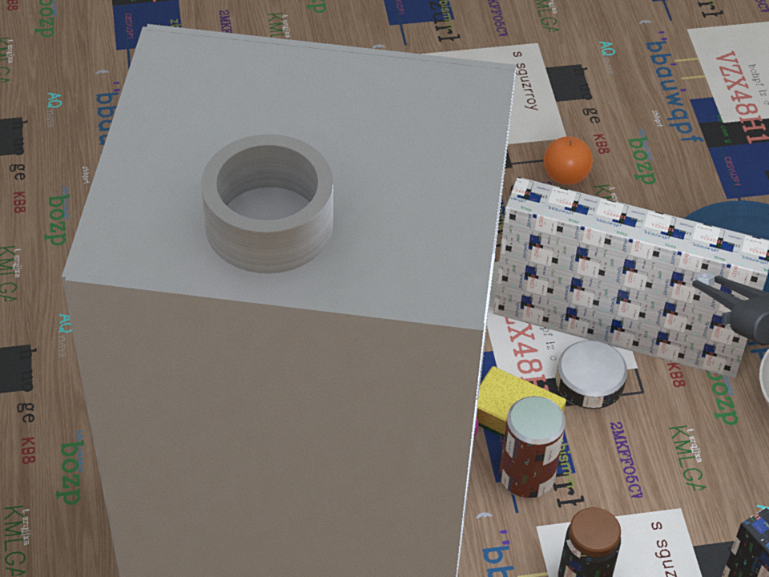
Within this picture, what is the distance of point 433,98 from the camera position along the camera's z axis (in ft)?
4.650

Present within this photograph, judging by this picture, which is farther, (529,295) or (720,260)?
(529,295)

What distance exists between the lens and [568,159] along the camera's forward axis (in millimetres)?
2293

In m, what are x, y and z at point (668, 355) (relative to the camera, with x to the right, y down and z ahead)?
(0.353, 0.083, 2.146)

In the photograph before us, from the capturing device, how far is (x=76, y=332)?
1337 millimetres

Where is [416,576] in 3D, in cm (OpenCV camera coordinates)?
(2.9, 26.0, 156.0)

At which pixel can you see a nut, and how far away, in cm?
(706, 278), 191.1 cm

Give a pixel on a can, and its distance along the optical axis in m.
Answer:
(591, 374), 2.096 m

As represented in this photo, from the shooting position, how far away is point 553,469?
6.533ft

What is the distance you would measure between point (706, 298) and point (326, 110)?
2.575 feet

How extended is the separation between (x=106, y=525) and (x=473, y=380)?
802 mm

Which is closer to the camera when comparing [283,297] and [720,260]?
[283,297]

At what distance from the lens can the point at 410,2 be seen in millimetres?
2559

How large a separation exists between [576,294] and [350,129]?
30.69 inches

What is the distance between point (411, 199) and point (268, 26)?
1229mm

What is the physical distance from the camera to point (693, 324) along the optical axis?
2.087 metres

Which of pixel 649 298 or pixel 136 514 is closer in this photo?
pixel 136 514

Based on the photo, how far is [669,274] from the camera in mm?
2033

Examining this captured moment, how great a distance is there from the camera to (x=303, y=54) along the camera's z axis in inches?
56.94
